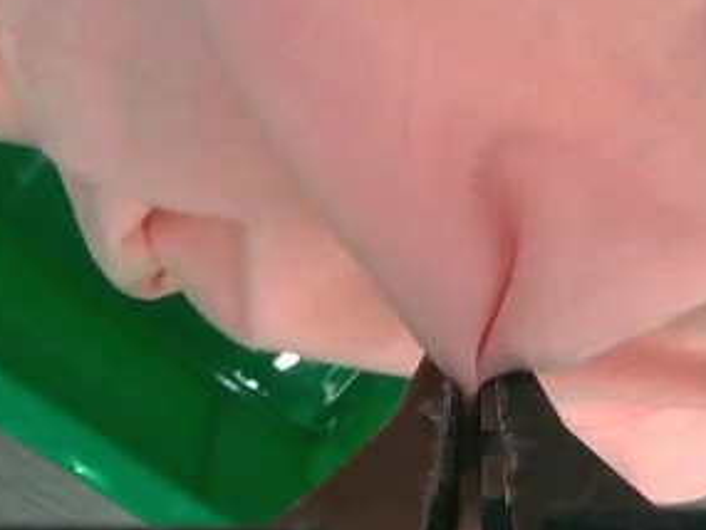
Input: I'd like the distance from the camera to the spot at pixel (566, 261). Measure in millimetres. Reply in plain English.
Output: That's 124 mm.
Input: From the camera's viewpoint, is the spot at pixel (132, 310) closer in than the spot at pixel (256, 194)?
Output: No
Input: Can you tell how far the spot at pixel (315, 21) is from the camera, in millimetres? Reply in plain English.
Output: Depth: 130 mm.
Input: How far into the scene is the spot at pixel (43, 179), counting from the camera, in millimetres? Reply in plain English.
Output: I'd say 255 mm.
